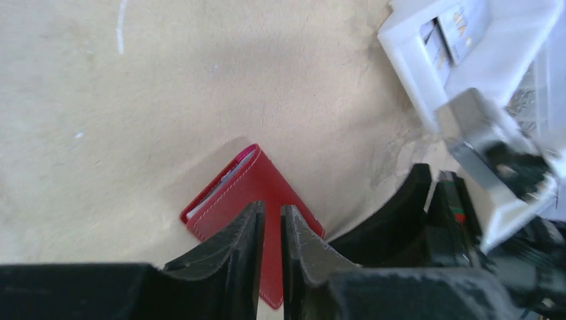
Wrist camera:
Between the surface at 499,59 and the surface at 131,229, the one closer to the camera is the surface at 131,229.
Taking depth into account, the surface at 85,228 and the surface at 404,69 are 266 millimeters apart.
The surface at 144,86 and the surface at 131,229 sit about 93 millimeters from each other.
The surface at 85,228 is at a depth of 172 millimeters.
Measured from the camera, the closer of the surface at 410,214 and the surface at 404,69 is the surface at 410,214.
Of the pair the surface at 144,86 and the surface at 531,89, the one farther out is the surface at 531,89.
